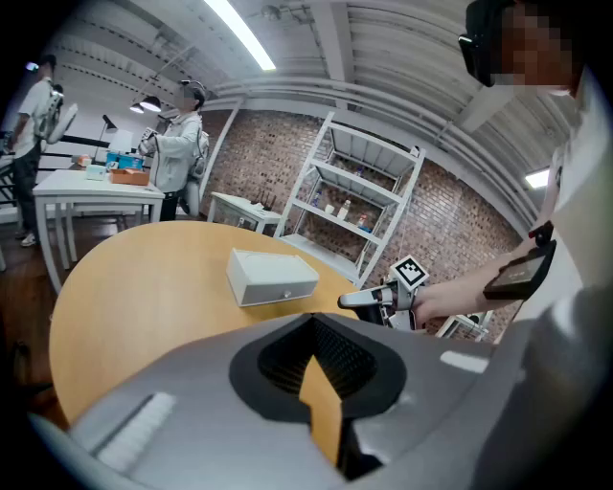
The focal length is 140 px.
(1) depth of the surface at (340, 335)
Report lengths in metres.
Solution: 0.075
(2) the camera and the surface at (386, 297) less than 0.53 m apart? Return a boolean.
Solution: true
